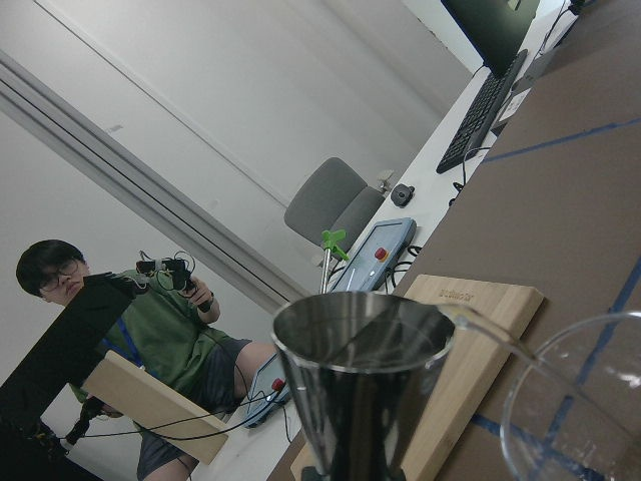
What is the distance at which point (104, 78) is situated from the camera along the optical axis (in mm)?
2425

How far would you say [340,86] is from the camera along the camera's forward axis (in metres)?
2.808

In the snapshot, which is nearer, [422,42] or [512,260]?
[512,260]

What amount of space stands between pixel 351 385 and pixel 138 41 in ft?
9.086

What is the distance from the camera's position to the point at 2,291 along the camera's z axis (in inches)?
89.11

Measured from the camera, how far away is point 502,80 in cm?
128.3

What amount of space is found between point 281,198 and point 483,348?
2.270 m

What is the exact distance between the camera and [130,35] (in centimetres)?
247.3

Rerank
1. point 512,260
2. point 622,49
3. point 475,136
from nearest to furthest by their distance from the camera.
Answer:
point 512,260
point 622,49
point 475,136

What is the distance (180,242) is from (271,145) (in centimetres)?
209.9

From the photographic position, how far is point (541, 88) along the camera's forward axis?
813 millimetres

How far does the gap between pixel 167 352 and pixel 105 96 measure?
1491 mm

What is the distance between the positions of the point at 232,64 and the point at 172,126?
0.498 m

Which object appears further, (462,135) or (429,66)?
(429,66)

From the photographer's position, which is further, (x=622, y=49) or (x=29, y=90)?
(x=622, y=49)

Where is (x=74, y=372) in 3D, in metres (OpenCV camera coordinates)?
(-0.620, 0.325, 1.169)

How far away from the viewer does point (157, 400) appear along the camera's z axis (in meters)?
1.225

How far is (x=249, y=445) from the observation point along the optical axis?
43.89 inches

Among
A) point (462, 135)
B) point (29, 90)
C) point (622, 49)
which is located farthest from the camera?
point (462, 135)

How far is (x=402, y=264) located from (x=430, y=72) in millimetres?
1729

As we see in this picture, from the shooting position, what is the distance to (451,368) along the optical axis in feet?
1.611

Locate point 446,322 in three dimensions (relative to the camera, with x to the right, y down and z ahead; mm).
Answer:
(49, 31, 181)

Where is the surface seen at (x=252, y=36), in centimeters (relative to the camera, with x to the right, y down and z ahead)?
(-39.0, -118.4, 266.7)
